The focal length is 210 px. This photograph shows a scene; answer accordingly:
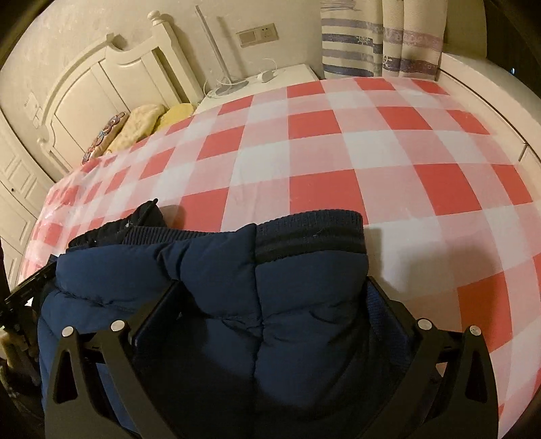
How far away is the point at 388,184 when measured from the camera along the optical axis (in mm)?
151

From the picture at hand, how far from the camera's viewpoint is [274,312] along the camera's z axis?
0.328 feet

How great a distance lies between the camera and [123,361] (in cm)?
4.5

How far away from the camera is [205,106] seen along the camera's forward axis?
727 millimetres

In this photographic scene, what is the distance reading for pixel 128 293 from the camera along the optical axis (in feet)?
0.38

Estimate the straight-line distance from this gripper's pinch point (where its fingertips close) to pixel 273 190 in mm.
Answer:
82

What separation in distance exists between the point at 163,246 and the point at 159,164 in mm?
203

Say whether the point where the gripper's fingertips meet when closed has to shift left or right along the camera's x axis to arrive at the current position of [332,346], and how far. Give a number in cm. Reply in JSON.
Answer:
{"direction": "right", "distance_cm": 2.8}

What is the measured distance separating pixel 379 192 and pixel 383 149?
5.7 cm

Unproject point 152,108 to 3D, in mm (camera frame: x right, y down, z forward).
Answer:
(-596, -582, 808)

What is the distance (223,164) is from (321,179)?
0.11 metres

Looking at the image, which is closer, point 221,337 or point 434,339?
point 434,339

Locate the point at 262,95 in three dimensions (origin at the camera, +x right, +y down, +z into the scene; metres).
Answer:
(-0.015, -0.213, 0.298)

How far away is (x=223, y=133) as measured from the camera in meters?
0.26

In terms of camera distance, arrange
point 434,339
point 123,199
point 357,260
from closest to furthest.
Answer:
1. point 434,339
2. point 357,260
3. point 123,199

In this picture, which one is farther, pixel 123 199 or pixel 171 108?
pixel 171 108

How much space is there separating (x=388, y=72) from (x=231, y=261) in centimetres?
43.8

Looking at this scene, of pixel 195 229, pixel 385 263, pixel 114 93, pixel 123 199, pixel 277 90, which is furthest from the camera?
pixel 114 93

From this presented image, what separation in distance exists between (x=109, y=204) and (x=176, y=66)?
843 millimetres

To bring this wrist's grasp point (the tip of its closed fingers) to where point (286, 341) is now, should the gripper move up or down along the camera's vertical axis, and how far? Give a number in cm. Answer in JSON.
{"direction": "down", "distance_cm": 2.1}

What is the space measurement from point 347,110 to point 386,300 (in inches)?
8.90

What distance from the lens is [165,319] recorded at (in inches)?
3.50

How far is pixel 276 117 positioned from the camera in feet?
0.80

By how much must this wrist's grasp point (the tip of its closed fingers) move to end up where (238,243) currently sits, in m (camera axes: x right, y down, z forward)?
(-0.017, -0.027, -0.025)

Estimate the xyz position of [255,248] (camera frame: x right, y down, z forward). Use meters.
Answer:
(-0.008, 0.012, 0.104)

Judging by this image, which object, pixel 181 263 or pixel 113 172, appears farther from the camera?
pixel 113 172

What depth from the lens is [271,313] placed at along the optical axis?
10.1 centimetres
